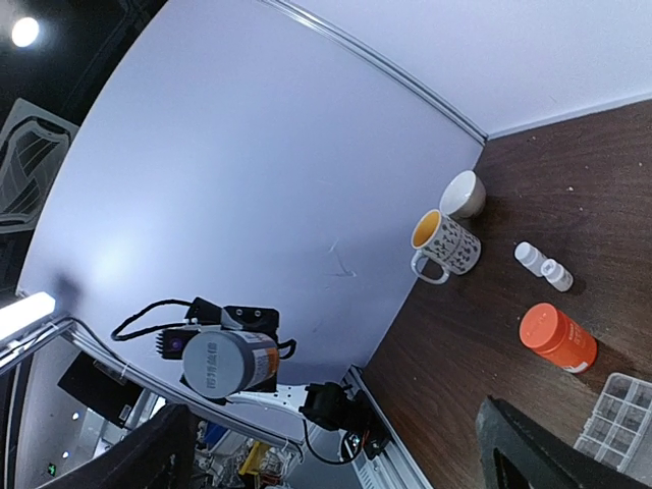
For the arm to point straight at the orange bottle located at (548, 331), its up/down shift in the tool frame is 0.116 meters down.
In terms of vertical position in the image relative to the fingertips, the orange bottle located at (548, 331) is further up.
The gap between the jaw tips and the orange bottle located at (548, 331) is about 0.303 meters.
